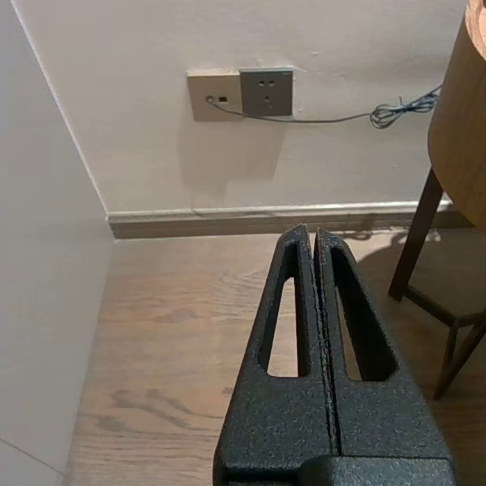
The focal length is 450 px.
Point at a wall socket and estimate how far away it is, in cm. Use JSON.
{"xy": [254, 91], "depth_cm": 75.7}
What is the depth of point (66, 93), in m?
0.745
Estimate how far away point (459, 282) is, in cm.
95.8
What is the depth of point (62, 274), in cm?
75.7
